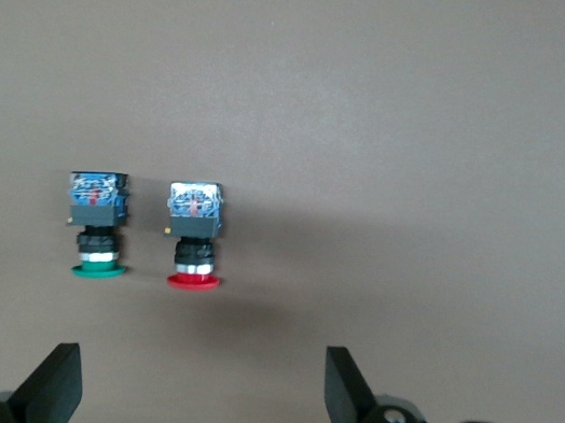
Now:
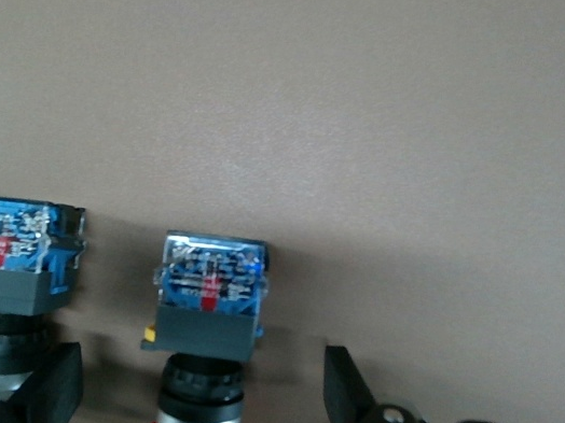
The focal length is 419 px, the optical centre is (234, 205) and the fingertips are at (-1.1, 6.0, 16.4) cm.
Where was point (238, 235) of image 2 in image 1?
[206, 180]
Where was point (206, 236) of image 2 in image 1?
[189, 182]
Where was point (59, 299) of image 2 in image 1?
[121, 220]
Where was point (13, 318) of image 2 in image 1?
[102, 228]
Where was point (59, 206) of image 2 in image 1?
[117, 174]
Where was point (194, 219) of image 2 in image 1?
[184, 175]
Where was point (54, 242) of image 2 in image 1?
[118, 191]
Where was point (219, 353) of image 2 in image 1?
[199, 234]
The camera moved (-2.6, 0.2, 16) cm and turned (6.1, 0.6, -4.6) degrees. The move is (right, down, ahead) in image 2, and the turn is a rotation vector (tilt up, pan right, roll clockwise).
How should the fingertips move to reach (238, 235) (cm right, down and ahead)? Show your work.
Same point in image 1: (206, 180)
Lens distortion: small
Corrected for the turn = (206, 180) rotated by (-6.1, -0.6, 4.6) degrees = (202, 222)
Parallax in x = 202 - 238 = -36 px
Pixels from centre = 202 - 234 = -32 px
Depth = (focal length * move right - pixels from centre * move ahead) / parallax = (419 * (-2.6) - (-32) * 16) / (-36) = (-1089.4 - (-512)) / (-36) = -577.4 / (-36) = 16.0 cm
Right of the camera = (x - centre x) * depth / focal length = (238 - 234) * 16.0 / 419 = 0.2 cm
Down from the camera = (y - centre y) * depth / focal length = (235 - 205) * 16.0 / 419 = 1.1 cm
From the fingertips = (right, down, depth) - fingertips = (0.2, 1.1, 16.0) - (-1.1, 6.0, 16.4) = (1.3, -4.9, -0.4) cm
Between the fingers? no
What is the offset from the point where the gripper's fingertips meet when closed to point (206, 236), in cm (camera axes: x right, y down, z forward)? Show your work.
Same point in image 1: (189, 182)
Lens distortion: small
Corrected for the turn = (189, 182) rotated by (-6.1, -0.6, 4.6) degrees = (185, 223)
Parallax in x = 185 - 206 = -21 px
Pixels from centre = 185 - 234 = -49 px
Depth = (focal length * move right - pixels from centre * move ahead) / parallax = (419 * (-2.6) - (-49) * 16) / (-21) = (-1089.4 - (-784)) / (-21) = -305.4 / (-21) = 14.5 cm
Right of the camera = (x - centre x) * depth / focal length = (206 - 234) * 14.5 / 419 = -1.0 cm
Down from the camera = (y - centre y) * depth / focal length = (236 - 205) * 14.5 / 419 = 1.1 cm
From the fingertips = (right, down, depth) - fingertips = (-1.0, 1.1, 14.5) - (-1.1, 6.0, 16.4) = (0.1, -4.9, -1.9) cm
Between the fingers? no
